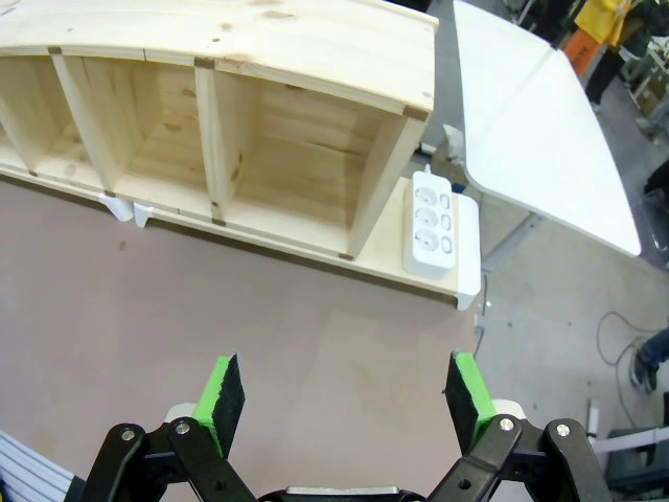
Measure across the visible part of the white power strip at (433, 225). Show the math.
True span ≈ 7.6 cm
Edges: (405, 225), (453, 225)
Span in pixels = 453 - 405 = 48 px
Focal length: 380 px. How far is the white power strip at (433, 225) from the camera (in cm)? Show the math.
Depth = focal length * true span / span in pixels = 380 * 7.6 / 48 = 60.2 cm
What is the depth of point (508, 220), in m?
1.943
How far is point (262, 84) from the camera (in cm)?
49.5
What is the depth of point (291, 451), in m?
0.458
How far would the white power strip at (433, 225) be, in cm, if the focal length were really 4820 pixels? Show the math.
Depth = focal length * true span / span in pixels = 4820 * 7.6 / 48 = 763.2 cm
